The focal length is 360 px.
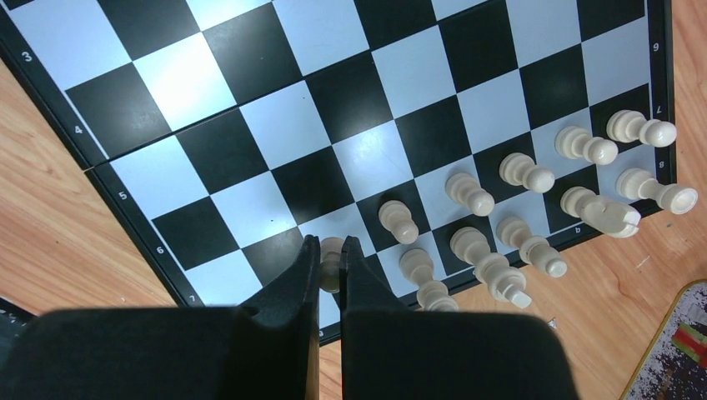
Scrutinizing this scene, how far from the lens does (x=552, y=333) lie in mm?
33

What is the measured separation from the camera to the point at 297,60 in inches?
6.06

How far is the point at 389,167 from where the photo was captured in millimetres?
176

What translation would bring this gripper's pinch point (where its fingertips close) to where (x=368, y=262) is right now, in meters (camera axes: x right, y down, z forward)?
(0.016, 0.015, 0.044)

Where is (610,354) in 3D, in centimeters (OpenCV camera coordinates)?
(19.4, 11.7, 26.4)

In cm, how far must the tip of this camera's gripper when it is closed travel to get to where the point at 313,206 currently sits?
3.5

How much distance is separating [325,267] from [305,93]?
86 mm

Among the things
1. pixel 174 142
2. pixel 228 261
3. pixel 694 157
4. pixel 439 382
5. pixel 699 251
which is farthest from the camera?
pixel 699 251

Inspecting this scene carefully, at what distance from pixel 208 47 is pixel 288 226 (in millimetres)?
88

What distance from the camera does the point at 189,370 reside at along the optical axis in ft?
0.098

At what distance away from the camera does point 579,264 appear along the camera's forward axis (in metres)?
0.232

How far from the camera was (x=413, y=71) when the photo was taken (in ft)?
0.529

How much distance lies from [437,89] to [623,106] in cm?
9.9

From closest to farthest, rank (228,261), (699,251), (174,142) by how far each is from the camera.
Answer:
(174,142)
(228,261)
(699,251)

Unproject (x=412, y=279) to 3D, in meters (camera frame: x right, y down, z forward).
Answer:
(0.032, 0.042, 0.183)

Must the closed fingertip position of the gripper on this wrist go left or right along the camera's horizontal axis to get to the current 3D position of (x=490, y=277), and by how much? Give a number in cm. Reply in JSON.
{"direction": "right", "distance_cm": 6.7}

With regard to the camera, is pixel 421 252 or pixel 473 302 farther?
pixel 473 302

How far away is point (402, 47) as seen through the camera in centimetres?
15.7

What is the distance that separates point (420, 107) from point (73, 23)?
0.483 feet

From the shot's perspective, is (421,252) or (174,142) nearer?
(174,142)

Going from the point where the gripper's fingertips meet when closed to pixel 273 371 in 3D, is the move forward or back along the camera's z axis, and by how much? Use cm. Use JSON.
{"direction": "back", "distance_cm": 10.0}

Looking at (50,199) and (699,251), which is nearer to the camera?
(50,199)

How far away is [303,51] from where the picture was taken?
15.3cm

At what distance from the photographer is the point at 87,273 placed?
0.194 meters

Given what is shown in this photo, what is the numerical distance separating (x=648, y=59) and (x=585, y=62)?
1.29 inches

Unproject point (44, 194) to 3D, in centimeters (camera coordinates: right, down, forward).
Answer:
(-15.3, -0.2, 17.7)

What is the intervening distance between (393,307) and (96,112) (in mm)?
153
